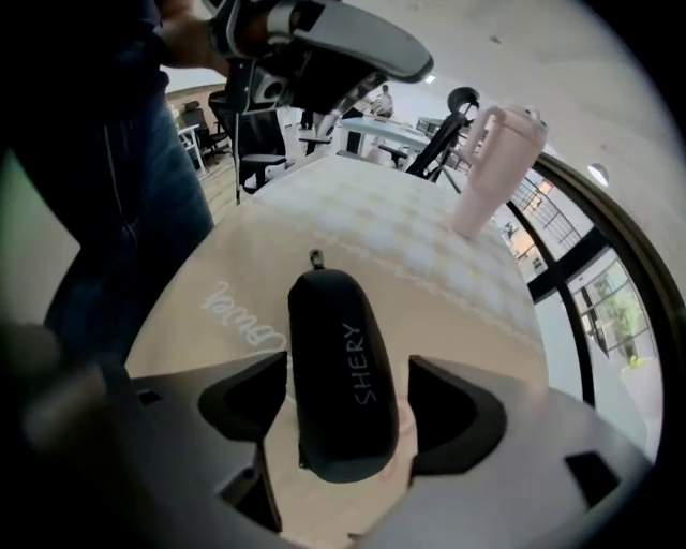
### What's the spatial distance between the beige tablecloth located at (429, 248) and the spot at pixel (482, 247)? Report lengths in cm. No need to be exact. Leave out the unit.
16

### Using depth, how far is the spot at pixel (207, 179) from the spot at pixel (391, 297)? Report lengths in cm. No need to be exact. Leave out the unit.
264

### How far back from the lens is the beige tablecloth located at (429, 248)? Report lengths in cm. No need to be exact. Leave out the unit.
25

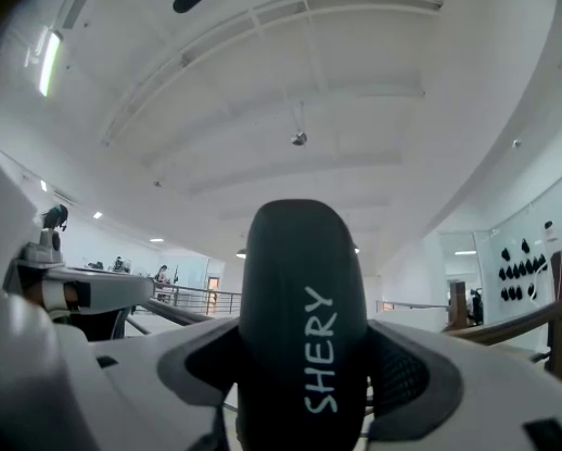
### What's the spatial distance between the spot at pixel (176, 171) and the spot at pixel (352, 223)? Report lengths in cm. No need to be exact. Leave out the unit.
554

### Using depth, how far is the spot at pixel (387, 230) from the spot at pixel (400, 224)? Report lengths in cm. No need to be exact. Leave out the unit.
128

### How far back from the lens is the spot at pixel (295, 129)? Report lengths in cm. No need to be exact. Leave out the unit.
271

